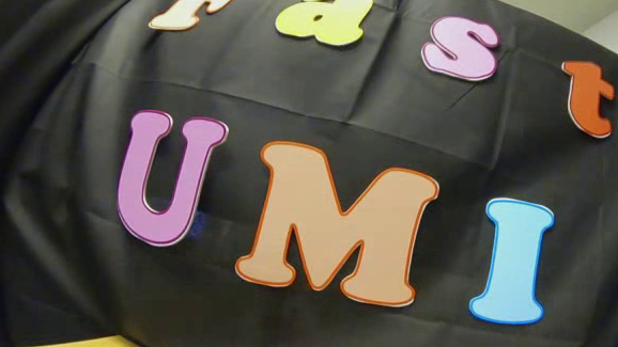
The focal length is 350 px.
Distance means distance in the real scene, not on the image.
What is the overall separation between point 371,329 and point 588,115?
83.8cm

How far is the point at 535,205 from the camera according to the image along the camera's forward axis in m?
0.630

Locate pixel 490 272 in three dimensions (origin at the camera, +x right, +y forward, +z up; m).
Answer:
(0.366, 0.608, -0.233)

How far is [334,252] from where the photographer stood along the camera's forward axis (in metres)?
0.676

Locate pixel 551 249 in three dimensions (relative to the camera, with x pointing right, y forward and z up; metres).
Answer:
(0.533, 0.610, -0.188)

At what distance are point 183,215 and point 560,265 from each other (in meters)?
0.866

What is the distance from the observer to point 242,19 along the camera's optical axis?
2.806ft

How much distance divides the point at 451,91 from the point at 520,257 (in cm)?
46.3

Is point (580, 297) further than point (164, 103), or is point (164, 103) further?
point (164, 103)

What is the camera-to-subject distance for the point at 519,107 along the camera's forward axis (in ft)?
2.300

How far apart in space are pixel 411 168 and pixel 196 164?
472 millimetres

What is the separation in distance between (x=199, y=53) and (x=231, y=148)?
34.0cm

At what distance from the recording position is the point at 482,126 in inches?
27.34

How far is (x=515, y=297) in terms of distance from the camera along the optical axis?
1.911 feet

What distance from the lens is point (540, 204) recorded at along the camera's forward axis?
63.7cm

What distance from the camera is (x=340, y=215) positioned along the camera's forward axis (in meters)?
0.691

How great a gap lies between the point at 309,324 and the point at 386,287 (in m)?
0.188

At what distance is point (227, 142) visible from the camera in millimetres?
760

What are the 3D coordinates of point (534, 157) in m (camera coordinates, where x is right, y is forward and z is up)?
(0.512, 0.672, 0.056)
